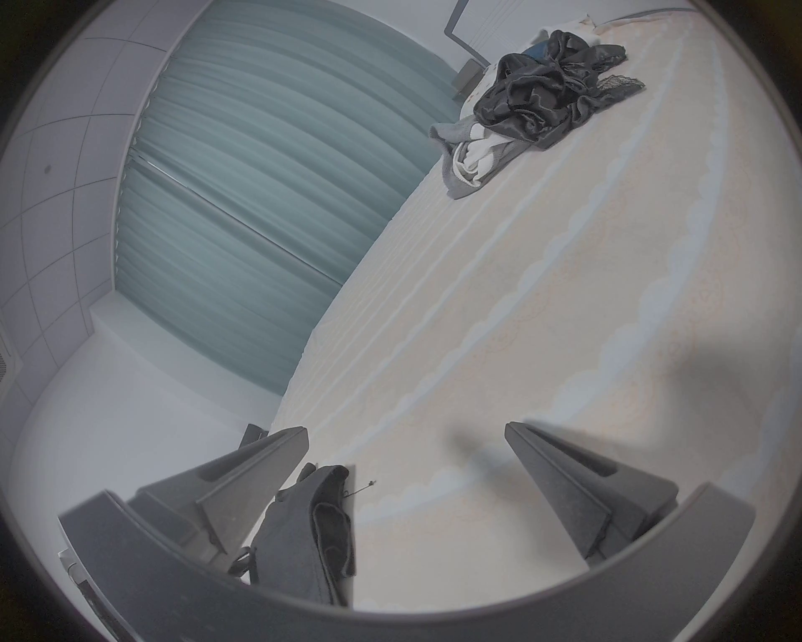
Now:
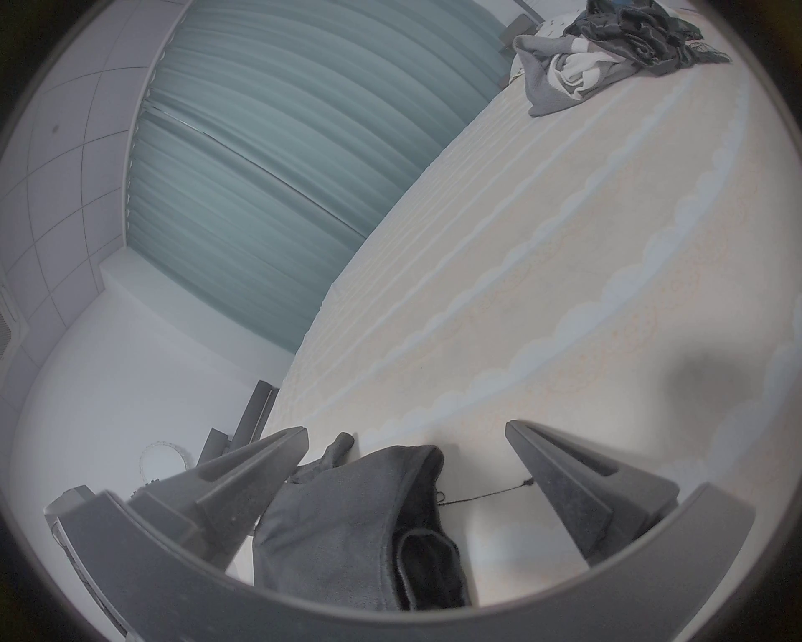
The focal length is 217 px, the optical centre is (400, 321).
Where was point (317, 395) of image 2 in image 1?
hidden
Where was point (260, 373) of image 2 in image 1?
[249, 416]
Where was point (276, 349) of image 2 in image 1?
[264, 392]
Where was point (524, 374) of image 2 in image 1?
[378, 431]
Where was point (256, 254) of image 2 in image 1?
[240, 303]
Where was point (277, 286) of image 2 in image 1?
[261, 331]
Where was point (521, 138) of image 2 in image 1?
[435, 226]
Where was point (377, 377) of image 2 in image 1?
[329, 425]
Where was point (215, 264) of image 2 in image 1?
[201, 312]
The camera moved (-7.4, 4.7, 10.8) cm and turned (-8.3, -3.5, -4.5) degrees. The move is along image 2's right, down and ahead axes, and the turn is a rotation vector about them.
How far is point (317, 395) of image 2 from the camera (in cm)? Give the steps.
Match in image 1: hidden, so can't triangulate
Depth by eye ≈ 34.0 cm
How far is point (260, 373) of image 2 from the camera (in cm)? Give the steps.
Match in image 1: (249, 416)
Lens distortion: too large to triangulate
Depth by eye ≈ 193.5 cm
